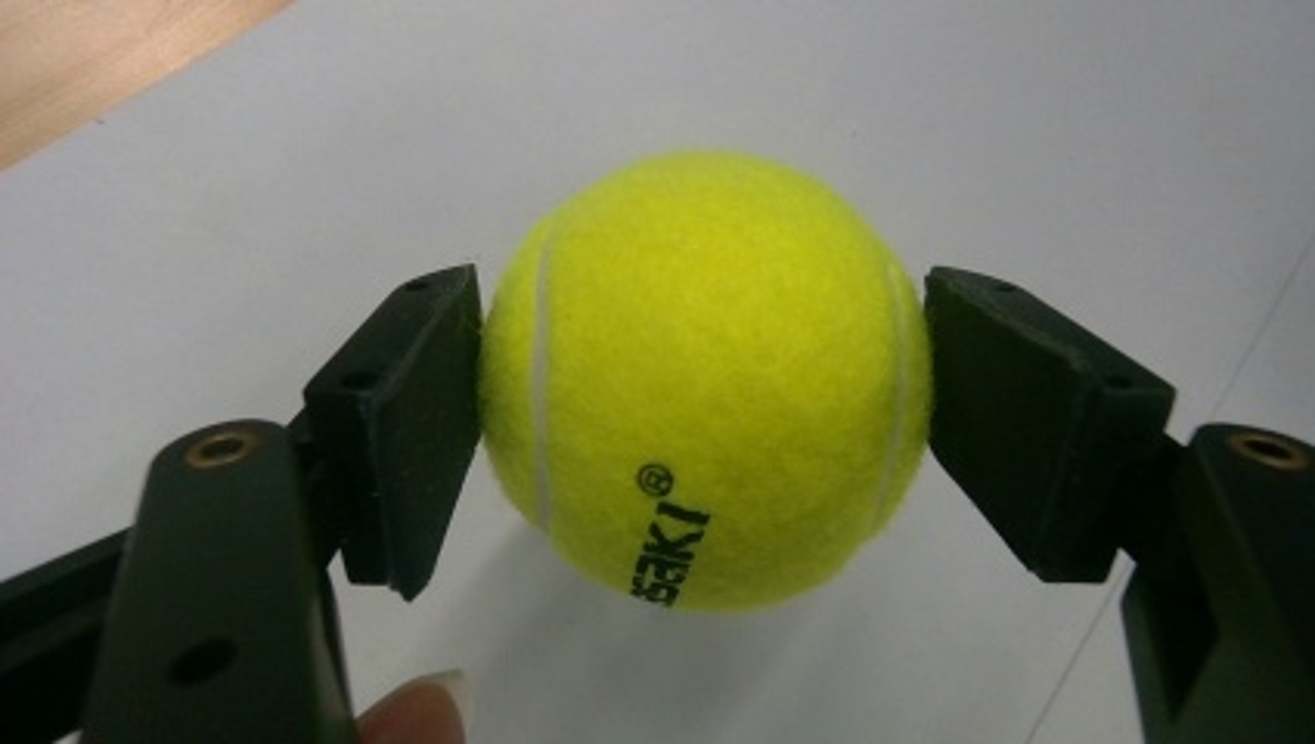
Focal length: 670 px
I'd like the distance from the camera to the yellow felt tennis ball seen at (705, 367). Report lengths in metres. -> 0.083
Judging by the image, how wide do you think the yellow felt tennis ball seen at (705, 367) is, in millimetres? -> 66
